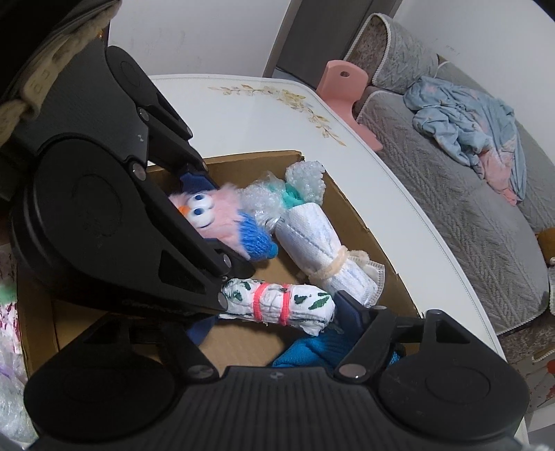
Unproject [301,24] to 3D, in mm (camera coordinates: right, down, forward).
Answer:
(214, -1736, 1559)

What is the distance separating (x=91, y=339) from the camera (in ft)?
0.207

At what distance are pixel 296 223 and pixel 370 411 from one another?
0.146 meters

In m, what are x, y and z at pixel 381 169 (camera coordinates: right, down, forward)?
(0.157, -0.101, 0.353)

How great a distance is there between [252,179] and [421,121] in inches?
38.17

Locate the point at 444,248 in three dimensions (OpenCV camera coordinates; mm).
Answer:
(232, 15, 300)

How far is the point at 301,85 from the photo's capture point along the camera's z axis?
46.2 cm

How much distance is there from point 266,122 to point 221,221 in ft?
0.773

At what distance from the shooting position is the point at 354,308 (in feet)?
0.379

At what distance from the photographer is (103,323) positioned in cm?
7.3

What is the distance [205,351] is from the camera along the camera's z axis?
0.148 metres

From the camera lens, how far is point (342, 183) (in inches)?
11.80

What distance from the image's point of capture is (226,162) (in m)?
0.182

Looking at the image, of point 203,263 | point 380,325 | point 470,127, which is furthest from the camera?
point 470,127

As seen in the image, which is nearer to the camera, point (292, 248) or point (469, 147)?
point (292, 248)

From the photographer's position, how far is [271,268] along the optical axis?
19.7cm

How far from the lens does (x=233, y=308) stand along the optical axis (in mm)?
139

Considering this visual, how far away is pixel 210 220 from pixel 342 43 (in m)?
2.046

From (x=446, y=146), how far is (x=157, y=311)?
3.501 feet

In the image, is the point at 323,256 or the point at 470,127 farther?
the point at 470,127

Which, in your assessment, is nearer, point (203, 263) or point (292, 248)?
point (203, 263)

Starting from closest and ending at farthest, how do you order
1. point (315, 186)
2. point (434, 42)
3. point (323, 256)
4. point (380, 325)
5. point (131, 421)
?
point (131, 421) → point (380, 325) → point (323, 256) → point (315, 186) → point (434, 42)

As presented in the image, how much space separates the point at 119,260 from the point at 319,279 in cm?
13.9
